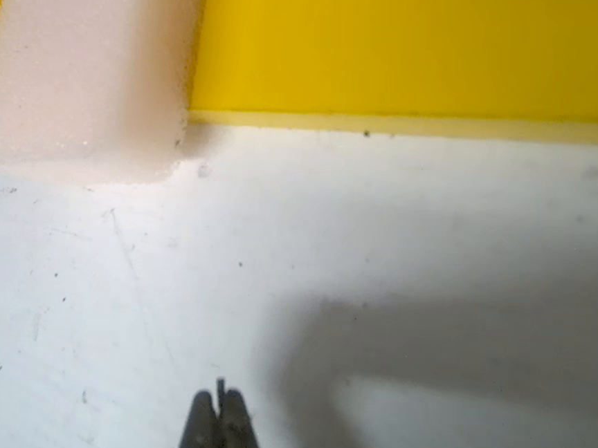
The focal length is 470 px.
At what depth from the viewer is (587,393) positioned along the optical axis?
9.1 centimetres

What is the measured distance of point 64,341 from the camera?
15.1cm

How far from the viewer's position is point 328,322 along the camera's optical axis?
0.368 ft

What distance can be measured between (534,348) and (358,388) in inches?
1.33

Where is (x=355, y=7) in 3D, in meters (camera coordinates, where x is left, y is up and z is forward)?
(-0.013, 0.047, 0.107)

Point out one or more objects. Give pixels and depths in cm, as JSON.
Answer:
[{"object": "white sponge", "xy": [103, 12], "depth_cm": 11.0}]

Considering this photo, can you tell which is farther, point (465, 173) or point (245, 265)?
point (245, 265)

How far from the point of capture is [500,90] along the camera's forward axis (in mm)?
91

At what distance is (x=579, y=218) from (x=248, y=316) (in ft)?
0.235

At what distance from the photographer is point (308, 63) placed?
0.110 m

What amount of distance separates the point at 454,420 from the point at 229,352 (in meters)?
0.051

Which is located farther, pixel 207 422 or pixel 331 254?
pixel 331 254

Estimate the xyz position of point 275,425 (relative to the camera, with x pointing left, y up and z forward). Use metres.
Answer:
(0.007, -0.042, 0.115)

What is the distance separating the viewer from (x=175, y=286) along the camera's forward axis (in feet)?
0.437

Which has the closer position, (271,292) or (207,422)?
(207,422)

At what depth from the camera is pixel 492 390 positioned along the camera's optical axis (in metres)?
0.097

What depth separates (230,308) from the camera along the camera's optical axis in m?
0.124

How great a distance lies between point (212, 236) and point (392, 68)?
0.063 metres
